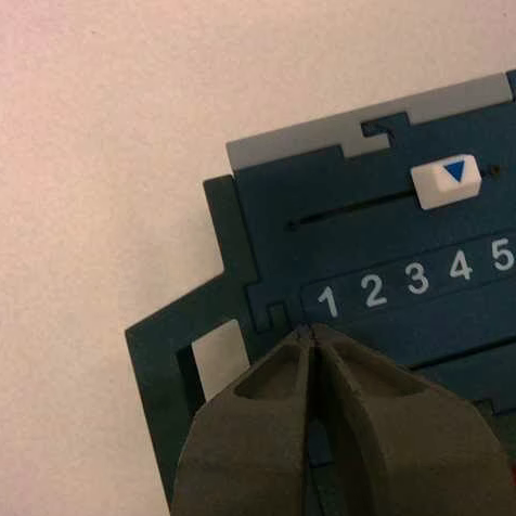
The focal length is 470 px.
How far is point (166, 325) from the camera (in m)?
0.153
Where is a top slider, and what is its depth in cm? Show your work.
Position in the image: (446, 180)
Opposite edges: (415, 190), (479, 172)
Span in pixels = √((479 − 415)² + (190 − 172)²) = 66 px
Real span ≈ 1.9 cm
Distance from the camera = focal length × real span ÷ span in pixels = 470 × 1.9 ÷ 66 = 13.5 cm
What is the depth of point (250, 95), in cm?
24.8
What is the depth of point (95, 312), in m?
0.241
